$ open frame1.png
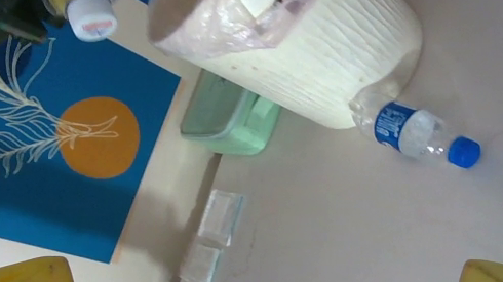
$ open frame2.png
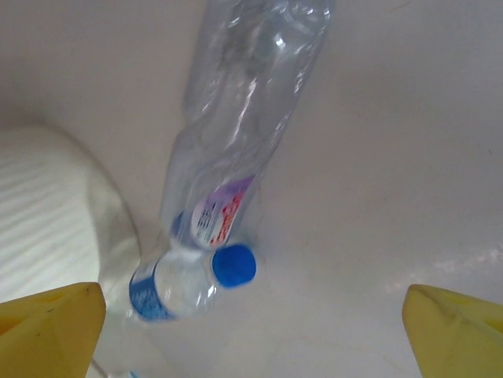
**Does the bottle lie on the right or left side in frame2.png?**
Left.

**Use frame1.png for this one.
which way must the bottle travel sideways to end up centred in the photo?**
Left.

